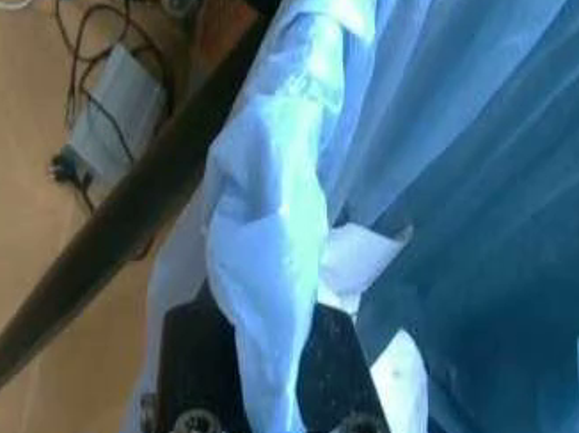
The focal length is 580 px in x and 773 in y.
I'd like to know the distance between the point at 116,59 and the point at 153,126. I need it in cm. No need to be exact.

13

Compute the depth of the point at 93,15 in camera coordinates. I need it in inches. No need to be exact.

48

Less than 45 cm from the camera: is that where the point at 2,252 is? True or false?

False

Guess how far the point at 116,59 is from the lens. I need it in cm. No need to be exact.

115

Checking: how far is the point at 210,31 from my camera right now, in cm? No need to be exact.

116

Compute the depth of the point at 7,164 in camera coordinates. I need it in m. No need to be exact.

0.95

